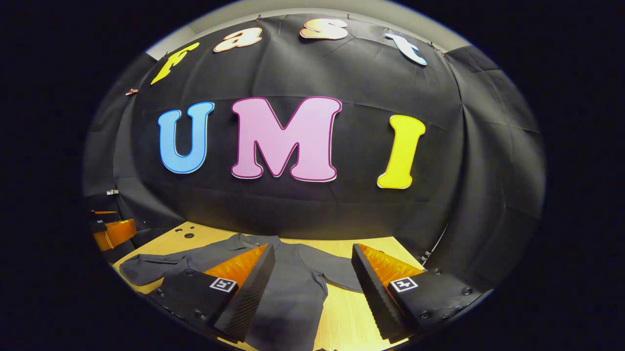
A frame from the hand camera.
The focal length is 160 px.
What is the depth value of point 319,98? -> Roughly 44.1 cm
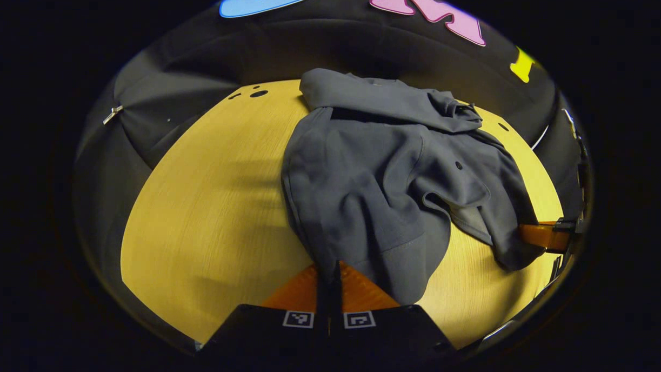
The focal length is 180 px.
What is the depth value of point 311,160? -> Roughly 17.8 cm
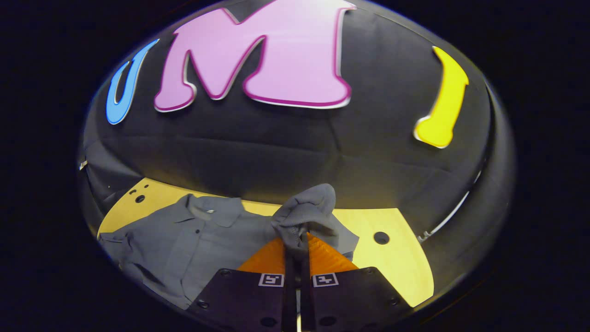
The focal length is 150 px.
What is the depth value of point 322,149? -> Roughly 26.9 cm
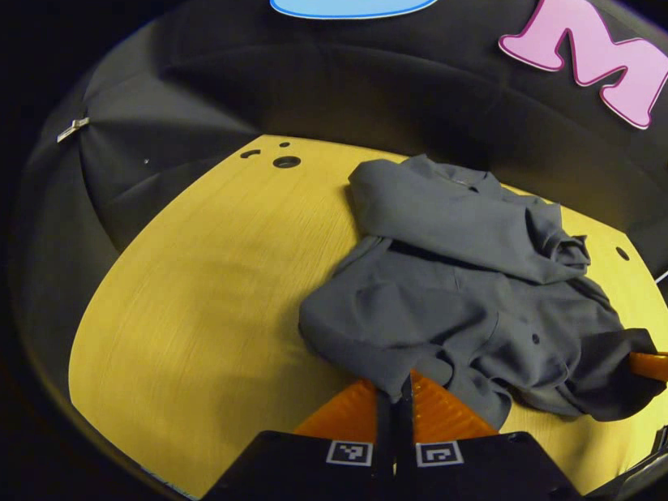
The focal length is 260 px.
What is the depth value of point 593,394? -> Roughly 11.2 cm
